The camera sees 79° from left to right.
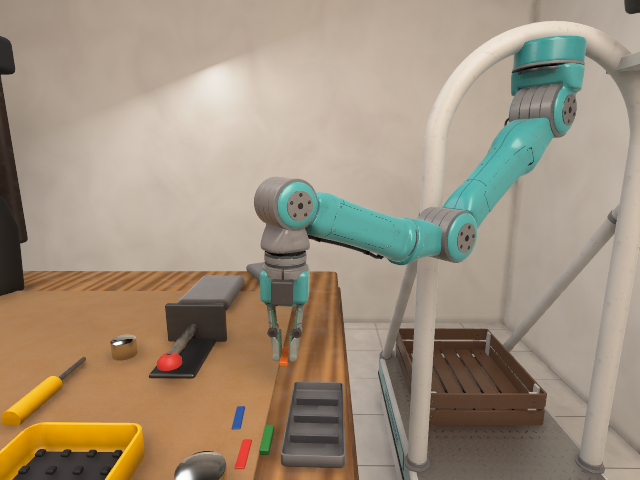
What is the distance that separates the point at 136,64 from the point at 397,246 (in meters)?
2.414

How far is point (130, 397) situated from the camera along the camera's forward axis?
0.615 metres

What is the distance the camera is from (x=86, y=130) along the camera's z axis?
2.513m

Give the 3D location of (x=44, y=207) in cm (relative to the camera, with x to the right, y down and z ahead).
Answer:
(-184.9, -21.8, 262.5)

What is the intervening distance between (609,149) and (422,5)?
1.343 metres

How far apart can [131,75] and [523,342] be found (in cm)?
296.9

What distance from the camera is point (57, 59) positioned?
242.5 centimetres

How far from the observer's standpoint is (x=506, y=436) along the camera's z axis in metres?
1.301

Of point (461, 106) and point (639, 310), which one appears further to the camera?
point (461, 106)

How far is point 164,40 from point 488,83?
200.5cm

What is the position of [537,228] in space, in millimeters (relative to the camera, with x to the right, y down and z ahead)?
(1277, -68, 2295)

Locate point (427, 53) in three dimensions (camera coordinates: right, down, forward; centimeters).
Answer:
(65.4, -113.5, 237.9)

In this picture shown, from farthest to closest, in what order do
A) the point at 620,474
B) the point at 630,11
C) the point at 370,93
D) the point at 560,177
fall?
the point at 370,93 → the point at 560,177 → the point at 620,474 → the point at 630,11

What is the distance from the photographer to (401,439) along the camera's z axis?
1.300 meters

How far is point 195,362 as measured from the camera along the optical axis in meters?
0.705

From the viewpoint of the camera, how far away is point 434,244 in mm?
753

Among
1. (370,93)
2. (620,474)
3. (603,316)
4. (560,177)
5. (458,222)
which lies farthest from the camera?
(370,93)

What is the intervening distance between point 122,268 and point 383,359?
6.315ft

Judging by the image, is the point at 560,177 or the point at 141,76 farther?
the point at 141,76

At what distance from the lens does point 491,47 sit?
91.7cm

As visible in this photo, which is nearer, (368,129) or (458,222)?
(458,222)

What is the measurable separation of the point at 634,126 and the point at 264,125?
194.6 centimetres

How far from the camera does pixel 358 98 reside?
244.1 centimetres
